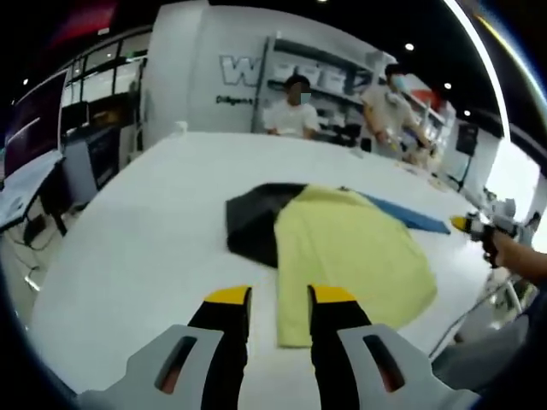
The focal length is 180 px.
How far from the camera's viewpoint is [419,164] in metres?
2.24

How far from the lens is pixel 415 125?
4.130ft

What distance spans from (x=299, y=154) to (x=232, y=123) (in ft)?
6.84

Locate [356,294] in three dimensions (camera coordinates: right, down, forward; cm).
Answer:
(11.9, 13.3, 23.3)

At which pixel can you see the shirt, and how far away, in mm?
(346, 256), 300 mm

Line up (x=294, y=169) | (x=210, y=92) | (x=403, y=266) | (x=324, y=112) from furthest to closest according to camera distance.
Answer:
(x=324, y=112) > (x=210, y=92) > (x=294, y=169) > (x=403, y=266)

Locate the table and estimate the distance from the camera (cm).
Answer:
(128, 239), 23.7 cm

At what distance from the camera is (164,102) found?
1.80 m

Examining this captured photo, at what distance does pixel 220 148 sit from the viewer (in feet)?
2.37

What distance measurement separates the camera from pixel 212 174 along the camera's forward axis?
1.617ft

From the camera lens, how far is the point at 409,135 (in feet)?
9.50

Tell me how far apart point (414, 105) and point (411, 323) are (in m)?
4.11

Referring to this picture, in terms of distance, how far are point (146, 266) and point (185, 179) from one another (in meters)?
0.29

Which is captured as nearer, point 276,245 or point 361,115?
point 276,245

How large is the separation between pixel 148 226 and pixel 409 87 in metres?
4.85

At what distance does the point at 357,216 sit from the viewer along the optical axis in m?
0.42

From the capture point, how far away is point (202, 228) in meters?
0.31

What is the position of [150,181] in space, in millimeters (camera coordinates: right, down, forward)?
(-350, -67, 410)

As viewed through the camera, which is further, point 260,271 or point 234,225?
point 234,225
